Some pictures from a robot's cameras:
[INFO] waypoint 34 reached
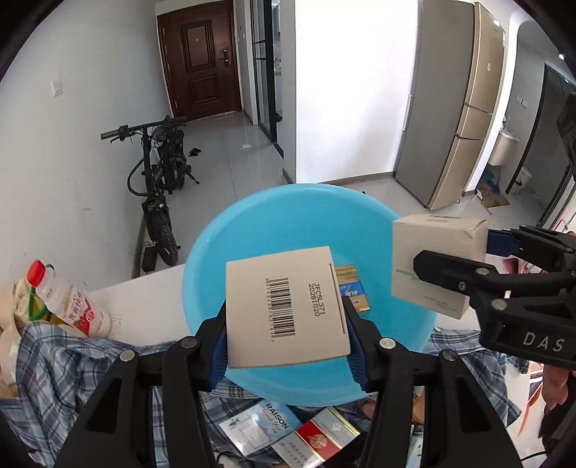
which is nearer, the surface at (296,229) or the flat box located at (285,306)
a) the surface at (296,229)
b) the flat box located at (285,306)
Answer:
b)
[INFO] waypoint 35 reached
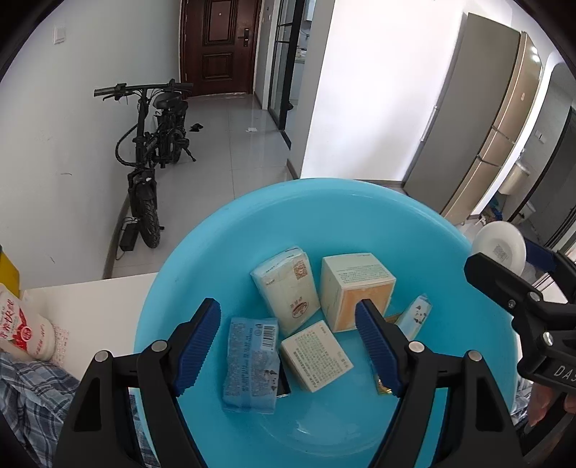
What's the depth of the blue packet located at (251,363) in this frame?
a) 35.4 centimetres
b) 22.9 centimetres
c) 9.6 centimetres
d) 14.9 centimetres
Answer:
d)
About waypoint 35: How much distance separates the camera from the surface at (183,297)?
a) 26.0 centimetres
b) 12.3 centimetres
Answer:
b)
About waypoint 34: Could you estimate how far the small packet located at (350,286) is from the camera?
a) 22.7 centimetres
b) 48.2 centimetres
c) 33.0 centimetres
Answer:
c)
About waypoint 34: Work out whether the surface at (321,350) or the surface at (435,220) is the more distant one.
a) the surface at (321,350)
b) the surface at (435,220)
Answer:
b)
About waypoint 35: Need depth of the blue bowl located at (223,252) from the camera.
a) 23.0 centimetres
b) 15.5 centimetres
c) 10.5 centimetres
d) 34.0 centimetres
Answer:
b)
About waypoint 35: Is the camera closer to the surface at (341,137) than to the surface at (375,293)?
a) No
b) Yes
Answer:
a)
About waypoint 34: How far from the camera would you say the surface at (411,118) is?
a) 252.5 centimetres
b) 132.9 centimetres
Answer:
b)
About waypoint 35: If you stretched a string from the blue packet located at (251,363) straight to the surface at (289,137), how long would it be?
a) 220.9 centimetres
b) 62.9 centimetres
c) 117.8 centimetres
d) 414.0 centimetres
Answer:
a)
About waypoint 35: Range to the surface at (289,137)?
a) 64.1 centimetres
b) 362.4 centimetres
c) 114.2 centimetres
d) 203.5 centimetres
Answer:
d)
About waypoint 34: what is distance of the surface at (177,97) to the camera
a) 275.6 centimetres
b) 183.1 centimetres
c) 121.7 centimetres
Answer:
a)
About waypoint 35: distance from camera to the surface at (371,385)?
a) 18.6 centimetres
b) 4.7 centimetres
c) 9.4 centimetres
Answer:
a)
